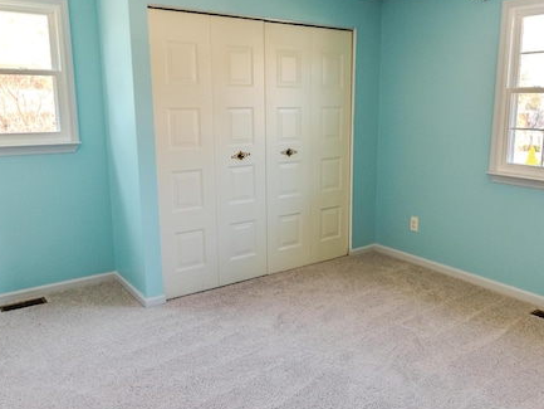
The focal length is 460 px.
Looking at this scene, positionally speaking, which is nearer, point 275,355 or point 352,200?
point 275,355

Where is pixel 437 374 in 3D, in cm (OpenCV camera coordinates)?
(86, 87, 236)

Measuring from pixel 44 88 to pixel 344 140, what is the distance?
233cm

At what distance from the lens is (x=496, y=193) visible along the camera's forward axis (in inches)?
129

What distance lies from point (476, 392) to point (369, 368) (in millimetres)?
528

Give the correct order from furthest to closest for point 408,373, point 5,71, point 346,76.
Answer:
point 346,76 → point 5,71 → point 408,373

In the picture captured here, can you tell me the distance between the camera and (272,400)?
2.20m

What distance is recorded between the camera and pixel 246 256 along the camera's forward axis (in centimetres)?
363

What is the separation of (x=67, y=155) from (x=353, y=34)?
2.44 m

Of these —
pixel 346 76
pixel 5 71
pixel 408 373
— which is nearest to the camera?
pixel 408 373

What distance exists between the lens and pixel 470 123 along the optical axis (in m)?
3.36

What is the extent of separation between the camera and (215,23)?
3.16m

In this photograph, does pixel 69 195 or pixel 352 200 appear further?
pixel 352 200

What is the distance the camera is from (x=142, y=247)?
3192 mm

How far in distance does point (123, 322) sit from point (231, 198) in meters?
1.11

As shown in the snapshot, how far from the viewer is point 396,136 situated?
13.0 feet

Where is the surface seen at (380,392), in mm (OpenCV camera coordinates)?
(524, 903, 2233)

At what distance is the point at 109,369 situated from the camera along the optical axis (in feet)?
8.22

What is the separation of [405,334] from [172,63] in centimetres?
226

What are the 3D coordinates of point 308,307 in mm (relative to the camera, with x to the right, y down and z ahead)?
(253, 700, 3166)

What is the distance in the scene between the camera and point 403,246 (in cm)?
407

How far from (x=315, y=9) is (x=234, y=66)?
0.84m
